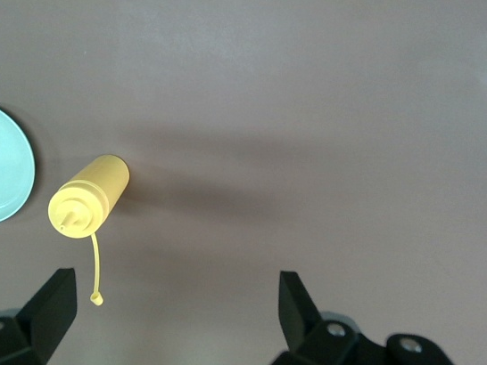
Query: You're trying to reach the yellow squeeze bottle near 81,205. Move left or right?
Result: Easy: left.
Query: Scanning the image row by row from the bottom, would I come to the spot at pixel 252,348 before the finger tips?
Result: Yes.
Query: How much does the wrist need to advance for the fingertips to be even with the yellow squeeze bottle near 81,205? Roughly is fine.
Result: The yellow squeeze bottle near 81,205: 8 inches.
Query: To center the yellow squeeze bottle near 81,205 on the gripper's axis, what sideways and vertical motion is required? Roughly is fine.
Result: Go 5 inches left and 1 inch down.
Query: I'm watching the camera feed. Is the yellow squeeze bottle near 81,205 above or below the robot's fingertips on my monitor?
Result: The yellow squeeze bottle near 81,205 appears above the robot's fingertips in the image.
